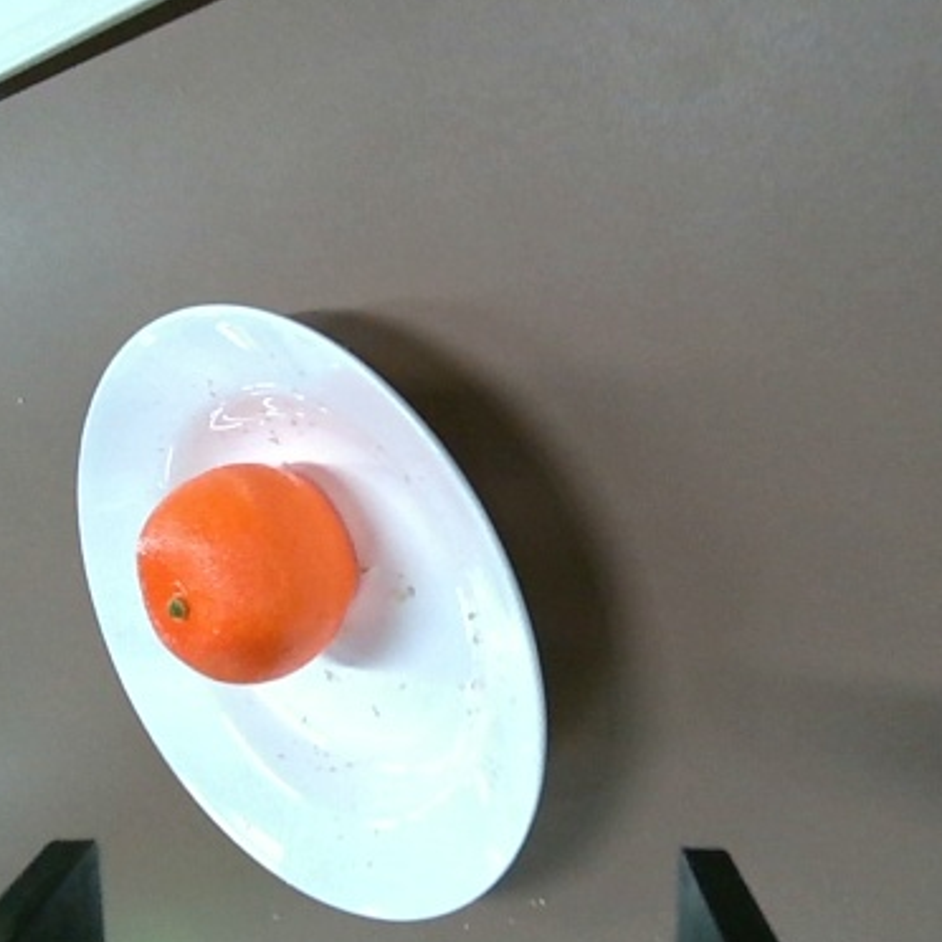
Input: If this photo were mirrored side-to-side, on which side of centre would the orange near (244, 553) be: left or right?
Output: right
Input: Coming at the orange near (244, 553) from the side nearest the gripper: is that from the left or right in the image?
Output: right
